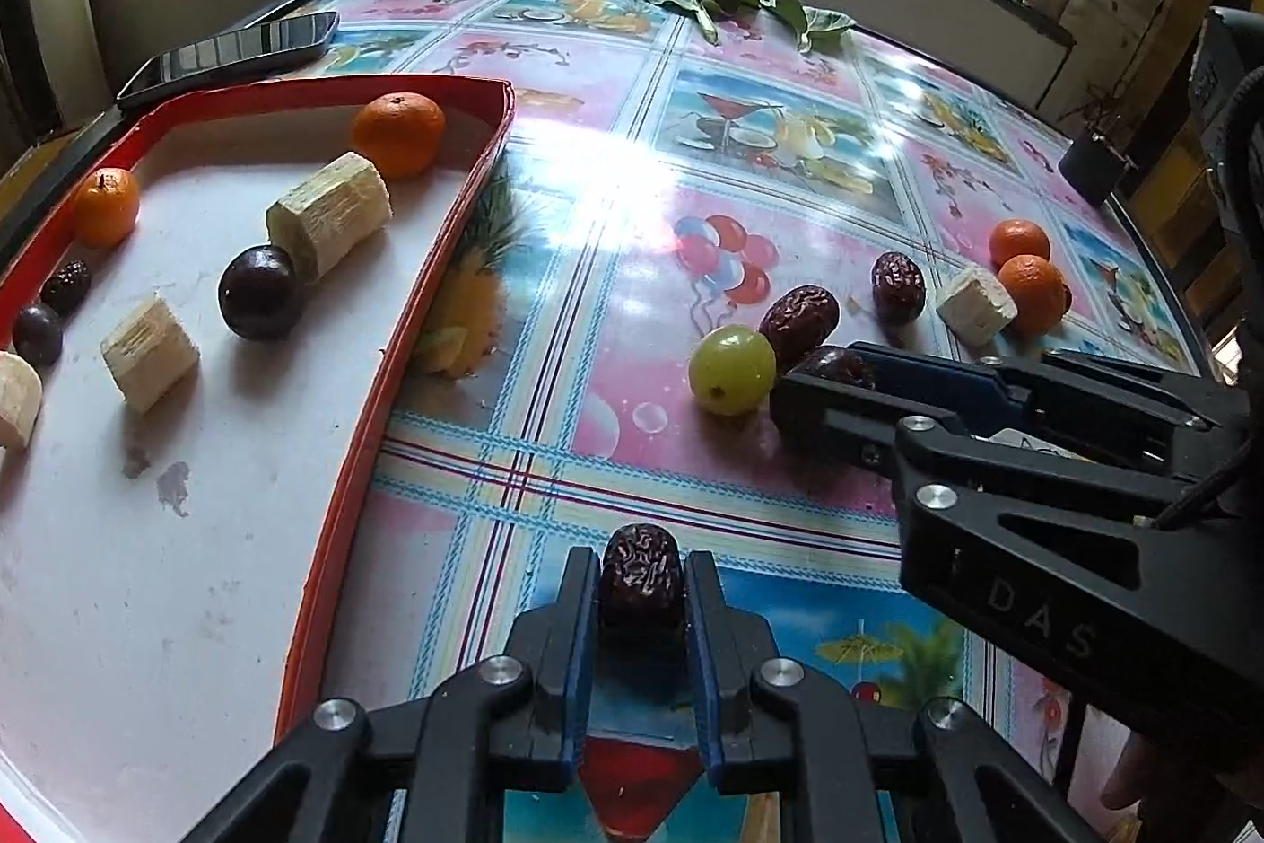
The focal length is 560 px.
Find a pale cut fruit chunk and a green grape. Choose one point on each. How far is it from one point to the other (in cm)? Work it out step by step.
Pale cut fruit chunk: pixel (340, 206), depth: about 14.2 cm
Green grape: pixel (734, 364), depth: about 14.2 cm
Offset in the image plane: about 12.7 cm
Depth offset = 14.2 - 14.2 = 0.0 cm
Total distance = sqrt(offset in the image plane^2 + depth offset^2) = sqrt(12.7^2 + 0.0^2) = 12.7 cm
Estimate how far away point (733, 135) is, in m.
0.243
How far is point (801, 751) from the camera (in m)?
0.061
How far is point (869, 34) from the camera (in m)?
0.417
